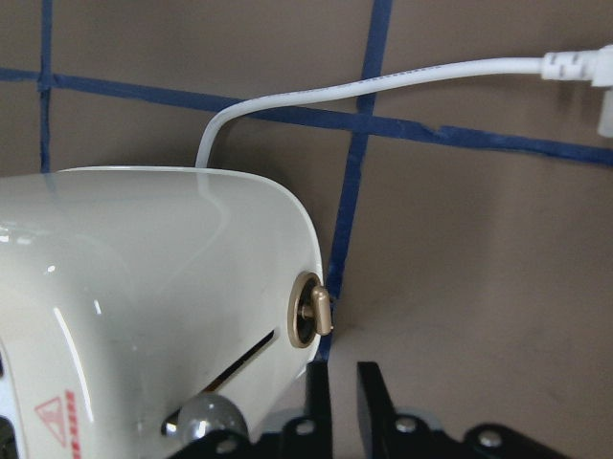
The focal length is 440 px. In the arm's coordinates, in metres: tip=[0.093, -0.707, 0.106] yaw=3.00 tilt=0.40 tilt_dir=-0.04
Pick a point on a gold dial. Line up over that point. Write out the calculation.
Gold dial: pixel (312, 321)
Where the gripper would land: (401, 307)
Offset right in the image: about -0.037 m
Offset up in the image: about 0.002 m
Image right, in the arm's axes = (cos(yaw), sin(yaw)) = (cos(3.00), sin(3.00)) = (-0.990, 0.141)
Image up, in the arm's axes = (-sin(yaw), cos(yaw)) = (-0.141, -0.990)
Move = offset right * image right + offset up * image up = -0.037 * (-0.990, 0.141) + 0.002 * (-0.141, -0.990) = (0.036, -0.007) m
New position = tip + move = (0.093, -0.707) + (0.036, -0.007) = (0.129, -0.714) m
Distance to move = sqrt(0.036^2 + (-0.007)^2) = 0.037 m
Lined up before moving (within 0.02 m)? 0.037 >= 0.02, so no
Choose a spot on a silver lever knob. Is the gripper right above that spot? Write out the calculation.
Silver lever knob: pixel (207, 412)
Where the gripper would land: (401, 307)
Offset right in the image: about -0.028 m
Offset up in the image: about 0.009 m, ignoring height (the point only appears below the landing spot because of the viewpoint)
Image right, in the arm's axes = (cos(yaw), sin(yaw)) = (cos(3.00), sin(3.00)) = (-0.990, 0.141)
Image up, in the arm's axes = (-sin(yaw), cos(yaw)) = (-0.141, -0.990)
Move = offset right * image right + offset up * image up = -0.028 * (-0.990, 0.141) + 0.009 * (-0.141, -0.990) = (0.026, -0.013) m
New position = tip + move = (0.093, -0.707) + (0.026, -0.013) = (0.119, -0.720) m
Distance to move = sqrt(0.026^2 + (-0.013)^2) = 0.029 m
Lined up (within 0.02 m)? 0.029 >= 0.02, so no
